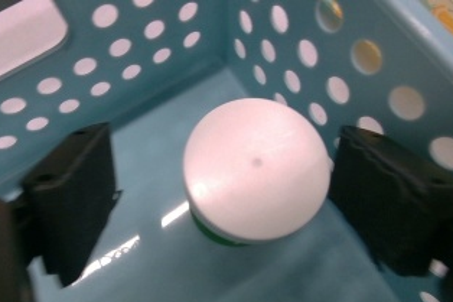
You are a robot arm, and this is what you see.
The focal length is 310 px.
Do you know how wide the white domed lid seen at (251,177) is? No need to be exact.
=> 4 cm.
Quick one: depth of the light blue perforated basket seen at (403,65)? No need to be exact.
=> 7 cm.
